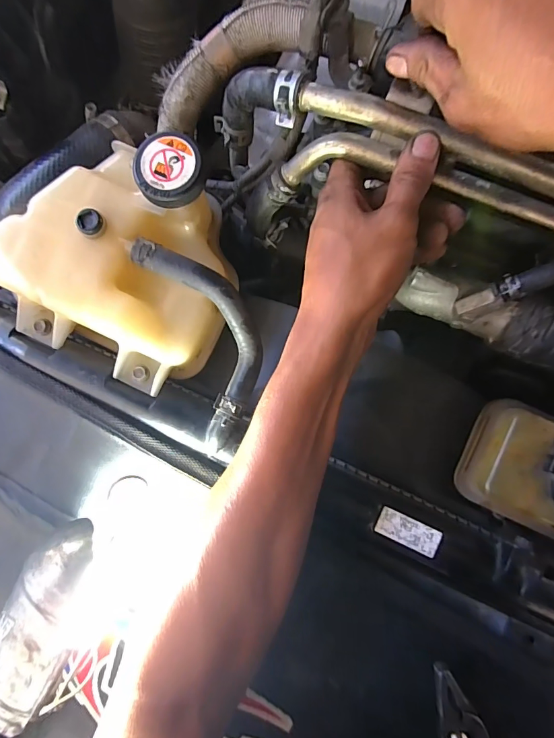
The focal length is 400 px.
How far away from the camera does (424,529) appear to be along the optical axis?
29.4 cm

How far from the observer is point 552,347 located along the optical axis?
31.2 centimetres

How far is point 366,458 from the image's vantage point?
33.6 cm

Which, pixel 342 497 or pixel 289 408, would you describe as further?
pixel 342 497

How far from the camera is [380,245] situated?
0.793ft

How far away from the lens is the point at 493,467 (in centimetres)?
30.6

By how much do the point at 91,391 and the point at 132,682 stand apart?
0.644 ft

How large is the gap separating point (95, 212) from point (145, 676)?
299 mm

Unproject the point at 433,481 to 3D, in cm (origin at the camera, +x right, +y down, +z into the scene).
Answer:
(12.7, 9.3, 33.9)

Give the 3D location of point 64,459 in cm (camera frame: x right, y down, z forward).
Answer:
(-17.1, 7.3, 30.8)

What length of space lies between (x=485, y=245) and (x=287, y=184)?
166 mm

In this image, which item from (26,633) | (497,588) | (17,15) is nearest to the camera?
(26,633)

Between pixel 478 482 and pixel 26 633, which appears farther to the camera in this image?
pixel 478 482

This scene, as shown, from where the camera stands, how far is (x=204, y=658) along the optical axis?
0.760ft

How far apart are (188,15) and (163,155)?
0.789ft

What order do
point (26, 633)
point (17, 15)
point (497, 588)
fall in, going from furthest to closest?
point (17, 15) → point (497, 588) → point (26, 633)

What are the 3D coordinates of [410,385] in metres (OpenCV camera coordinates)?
(0.106, 0.014, 0.333)

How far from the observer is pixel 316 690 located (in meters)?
0.300

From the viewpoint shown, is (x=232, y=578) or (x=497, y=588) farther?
(x=497, y=588)

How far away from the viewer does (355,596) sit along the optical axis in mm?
303

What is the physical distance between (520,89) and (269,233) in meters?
0.202

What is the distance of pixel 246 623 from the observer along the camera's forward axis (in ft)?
0.796

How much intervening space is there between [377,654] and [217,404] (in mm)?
222
